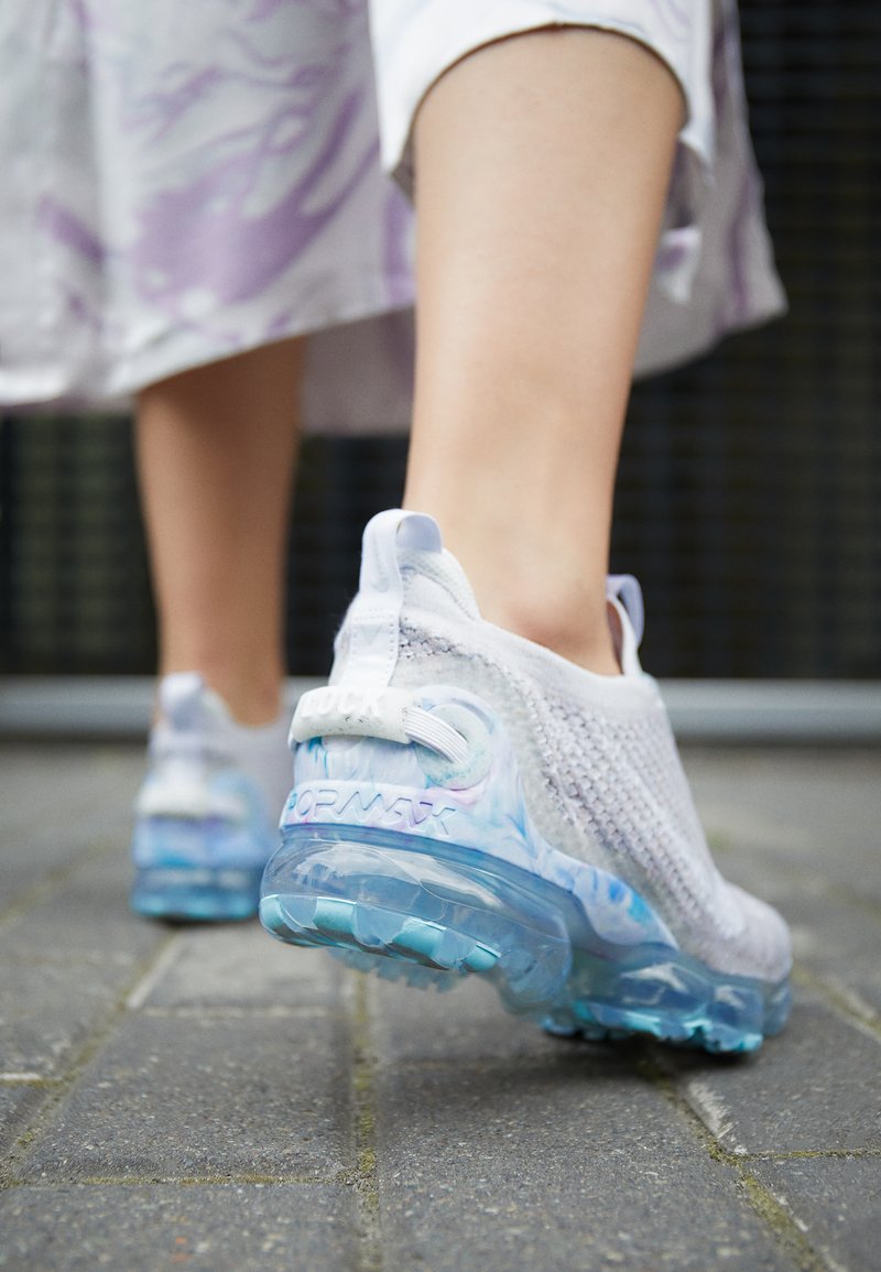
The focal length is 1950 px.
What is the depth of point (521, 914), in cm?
70.2
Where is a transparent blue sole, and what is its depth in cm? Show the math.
Location: (503, 941)
Endpoints: (271, 863), (782, 1024)
Span in the image = sqrt((782 - 271)^2 + (1024 - 863)^2) = 536 px
Real span ≈ 19.3 cm
Depth = focal length * real span / span in the image = 1950 * 19.3 / 536 = 70.2 cm
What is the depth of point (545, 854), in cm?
72.1
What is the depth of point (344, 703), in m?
0.71
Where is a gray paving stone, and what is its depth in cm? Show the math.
Location: (206, 1102)
Endpoints: (35, 1143), (346, 1080)
Span in the image = sqrt((346 - 35)^2 + (1143 - 1080)^2) = 317 px
Real span ≈ 11.9 cm
Depth = focal length * real span / span in the image = 1950 * 11.9 / 317 = 73.2 cm
